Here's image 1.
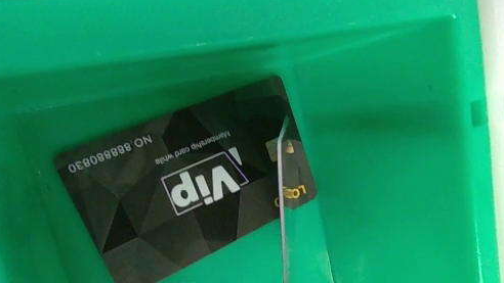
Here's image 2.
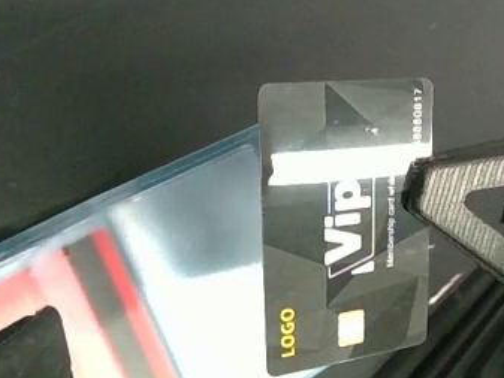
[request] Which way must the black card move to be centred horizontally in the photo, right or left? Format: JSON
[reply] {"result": "left"}
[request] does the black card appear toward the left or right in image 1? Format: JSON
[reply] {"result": "left"}
